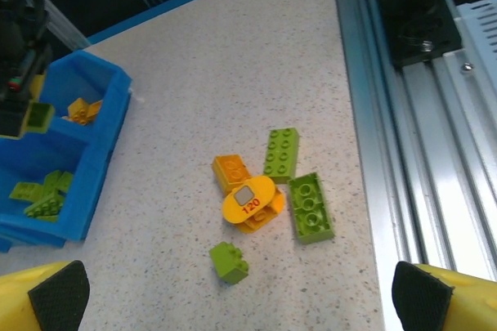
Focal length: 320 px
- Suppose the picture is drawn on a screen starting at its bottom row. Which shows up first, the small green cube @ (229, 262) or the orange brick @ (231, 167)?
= the small green cube
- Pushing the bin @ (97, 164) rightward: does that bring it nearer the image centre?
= yes
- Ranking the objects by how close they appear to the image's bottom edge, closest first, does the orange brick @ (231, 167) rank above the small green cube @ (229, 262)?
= no
